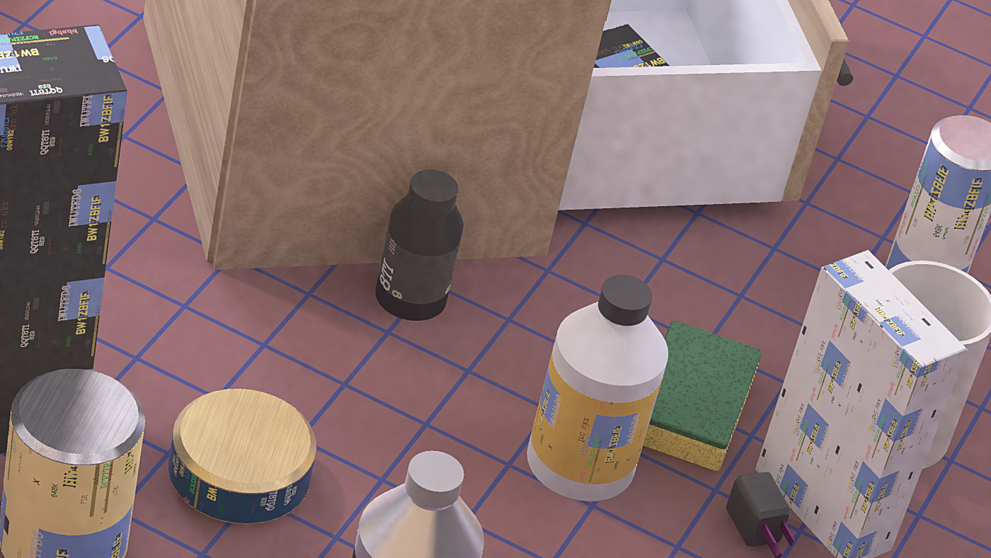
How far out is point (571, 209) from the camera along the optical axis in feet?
6.951

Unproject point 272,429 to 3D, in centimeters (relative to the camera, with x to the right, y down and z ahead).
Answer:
(-13.2, 8.9, 189.7)

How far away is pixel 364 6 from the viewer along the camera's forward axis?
6.295 ft

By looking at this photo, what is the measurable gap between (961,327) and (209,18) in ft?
1.671

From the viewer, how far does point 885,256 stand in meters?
2.164

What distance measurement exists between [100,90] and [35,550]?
0.885 ft

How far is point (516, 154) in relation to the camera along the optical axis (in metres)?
2.034

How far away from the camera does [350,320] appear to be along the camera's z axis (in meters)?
2.028

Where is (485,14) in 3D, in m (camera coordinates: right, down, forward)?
(-0.006, -0.160, 1.946)

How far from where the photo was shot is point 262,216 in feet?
6.621

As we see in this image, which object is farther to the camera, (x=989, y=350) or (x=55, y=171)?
(x=989, y=350)

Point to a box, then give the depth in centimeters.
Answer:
(859, 406), 188.5 centimeters

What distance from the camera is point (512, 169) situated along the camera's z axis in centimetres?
204.3

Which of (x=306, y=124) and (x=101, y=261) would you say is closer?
(x=101, y=261)

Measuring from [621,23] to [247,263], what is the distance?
377 millimetres

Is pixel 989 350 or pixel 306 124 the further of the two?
pixel 989 350

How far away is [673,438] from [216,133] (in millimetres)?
342

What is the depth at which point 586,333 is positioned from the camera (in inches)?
74.21
